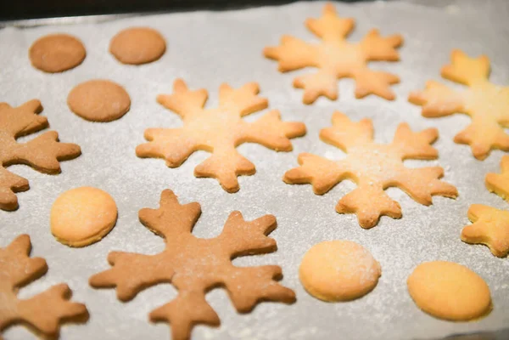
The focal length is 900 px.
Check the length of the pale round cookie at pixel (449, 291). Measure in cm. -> 3.8 cm
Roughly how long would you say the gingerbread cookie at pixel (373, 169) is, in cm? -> 8.1 cm
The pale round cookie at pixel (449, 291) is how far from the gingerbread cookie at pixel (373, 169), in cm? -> 7.4 cm
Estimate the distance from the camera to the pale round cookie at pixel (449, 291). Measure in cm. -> 38.9 cm
